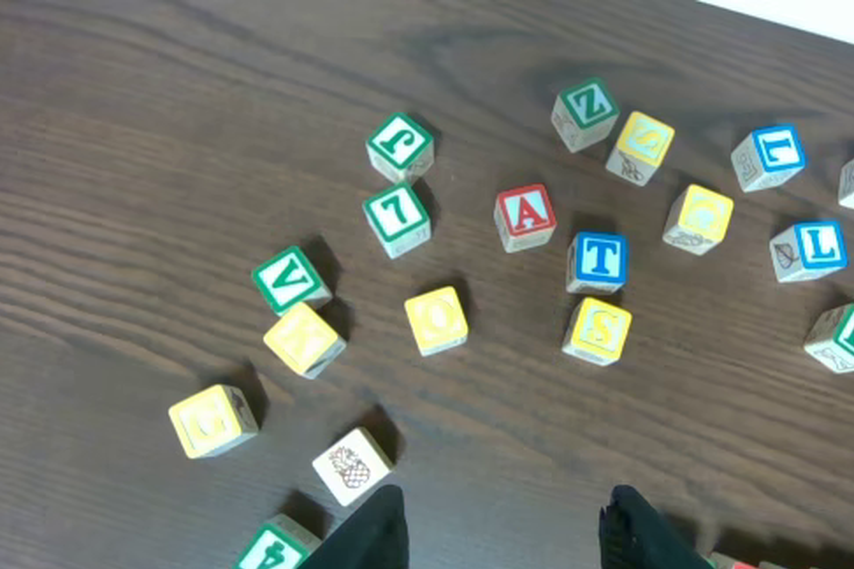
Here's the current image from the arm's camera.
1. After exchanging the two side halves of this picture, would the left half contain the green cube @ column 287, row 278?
no
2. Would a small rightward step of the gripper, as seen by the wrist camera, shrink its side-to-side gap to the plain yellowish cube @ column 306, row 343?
no
